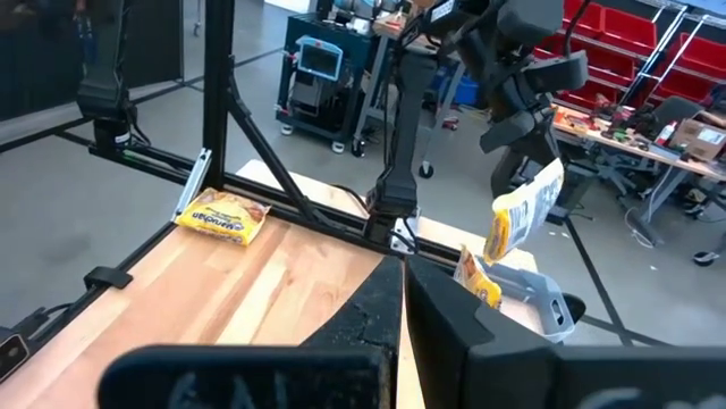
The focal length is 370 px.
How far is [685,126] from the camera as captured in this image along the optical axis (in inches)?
114.41

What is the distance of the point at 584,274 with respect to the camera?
8.044 ft

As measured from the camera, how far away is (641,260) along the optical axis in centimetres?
280.7

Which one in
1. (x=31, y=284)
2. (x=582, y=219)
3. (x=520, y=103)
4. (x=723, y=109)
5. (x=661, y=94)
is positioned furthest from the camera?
(x=661, y=94)

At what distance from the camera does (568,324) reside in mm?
629

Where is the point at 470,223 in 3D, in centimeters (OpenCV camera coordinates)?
(75.0, 11.6, 259.6)

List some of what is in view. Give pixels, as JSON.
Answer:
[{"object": "held packet", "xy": [522, 223]}]

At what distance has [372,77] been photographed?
2711 millimetres

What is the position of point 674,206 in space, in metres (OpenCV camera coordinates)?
(3.294, -0.007, 3.844)

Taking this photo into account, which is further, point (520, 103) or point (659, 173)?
point (659, 173)

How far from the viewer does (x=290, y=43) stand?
2614 millimetres

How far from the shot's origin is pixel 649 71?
3827 millimetres

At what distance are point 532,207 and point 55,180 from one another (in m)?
2.288

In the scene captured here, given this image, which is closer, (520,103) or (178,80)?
(520,103)

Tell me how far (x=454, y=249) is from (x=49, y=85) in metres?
2.671

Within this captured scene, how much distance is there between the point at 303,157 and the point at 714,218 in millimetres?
4348

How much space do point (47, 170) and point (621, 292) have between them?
3.477 meters

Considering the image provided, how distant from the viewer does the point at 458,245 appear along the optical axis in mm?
858
